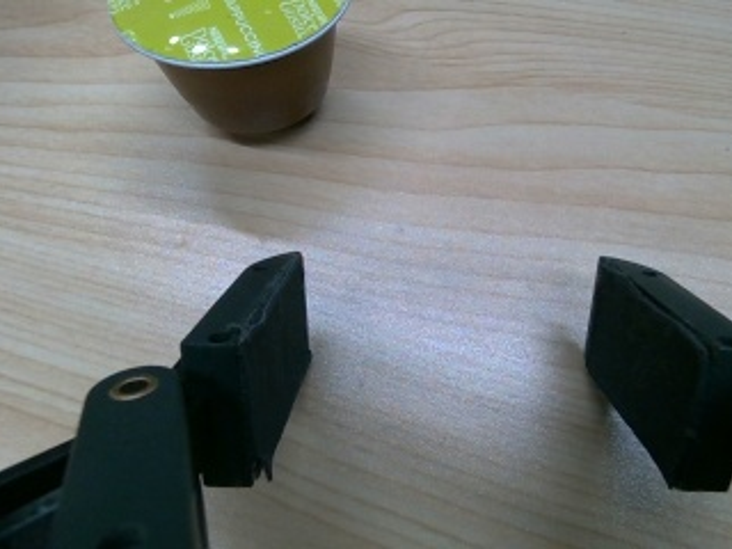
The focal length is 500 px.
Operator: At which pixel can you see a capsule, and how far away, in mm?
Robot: column 236, row 56, 102 mm
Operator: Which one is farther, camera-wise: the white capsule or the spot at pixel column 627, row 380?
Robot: not in frame
